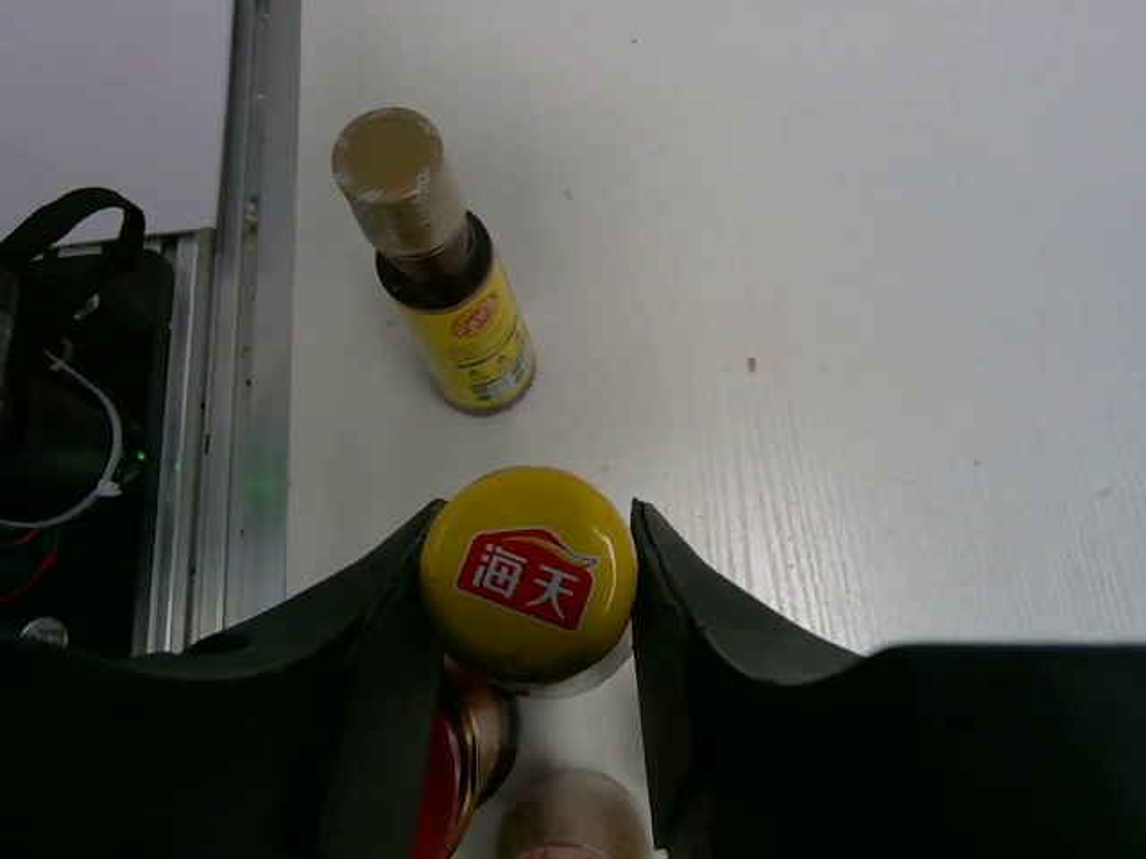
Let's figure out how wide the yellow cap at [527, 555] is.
3.3 cm
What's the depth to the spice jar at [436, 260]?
19.6 cm
